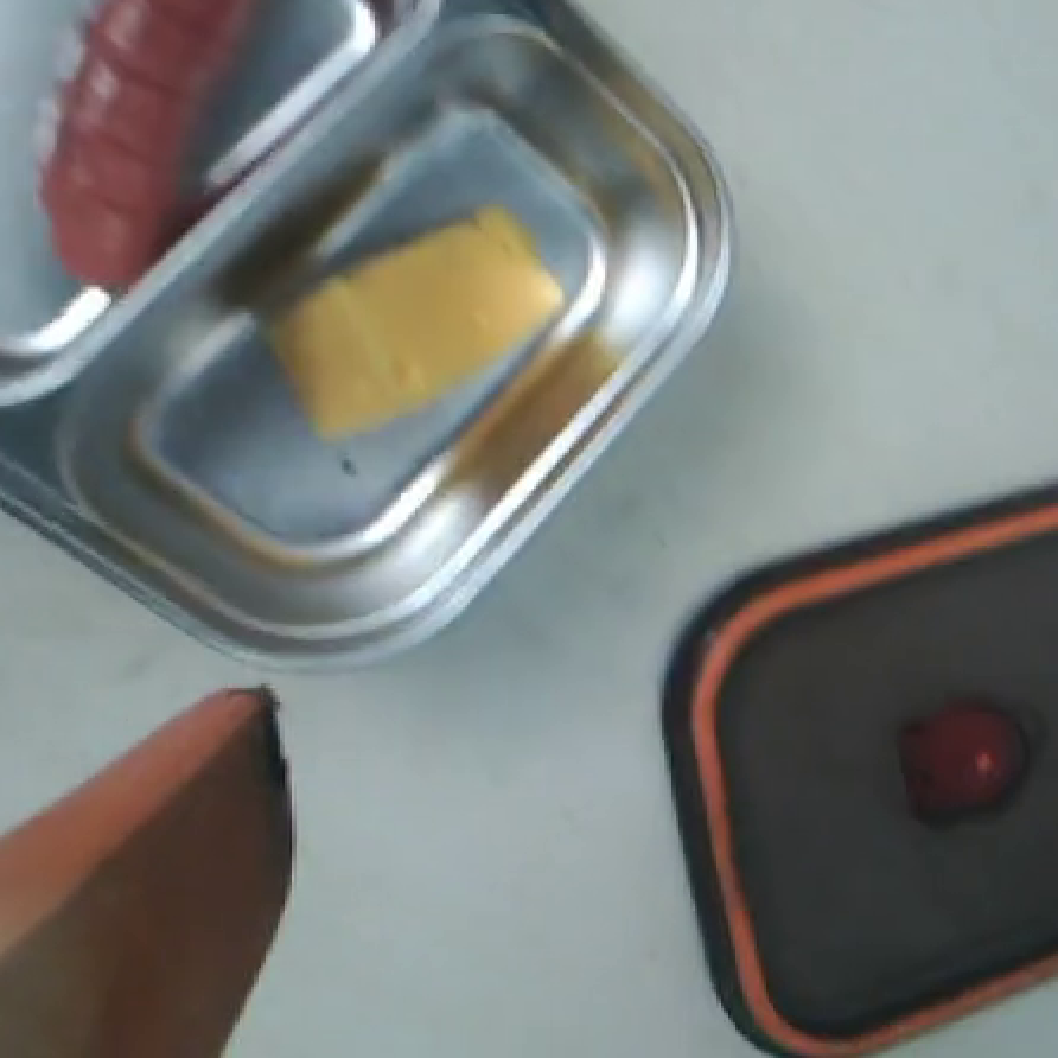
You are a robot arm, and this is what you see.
If the sausage at pixel (167, 29) and the cheese at pixel (409, 326) swapped places, which way would the sausage at pixel (167, 29) have to move across the image, right or left?
(a) right
(b) left
=> a
To keep the cheese at pixel (409, 326) from colliding with the sausage at pixel (167, 29), which sideways direction in the image should it not be moved, left or right?
(a) right
(b) left
=> b
Scanning upward from the bottom edge of the image, which of the cheese at pixel (409, 326) or the sausage at pixel (167, 29) do you hit last?
(a) the sausage
(b) the cheese
=> a
